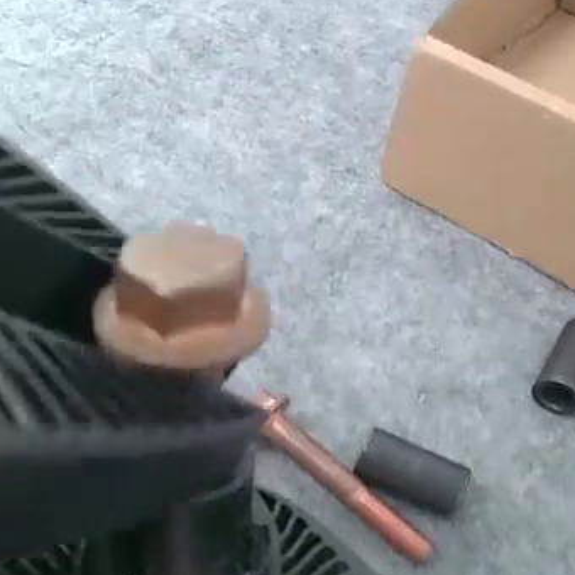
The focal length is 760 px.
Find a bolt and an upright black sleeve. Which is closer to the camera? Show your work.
Bolt: pixel (180, 295), depth ≈ 7.4 cm
Upright black sleeve: pixel (191, 555), depth ≈ 11.5 cm
Comparison: 7.4 < 11.5
Answer: bolt
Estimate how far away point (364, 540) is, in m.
0.24
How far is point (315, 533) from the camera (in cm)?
11.4
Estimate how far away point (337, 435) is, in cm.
26.4
